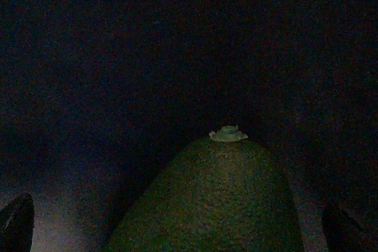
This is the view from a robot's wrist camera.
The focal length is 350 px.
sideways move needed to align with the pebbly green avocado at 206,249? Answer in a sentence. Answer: Seen from the wrist camera, the pebbly green avocado at 206,249 is offset from the fingertips by 4 millimetres to the right.
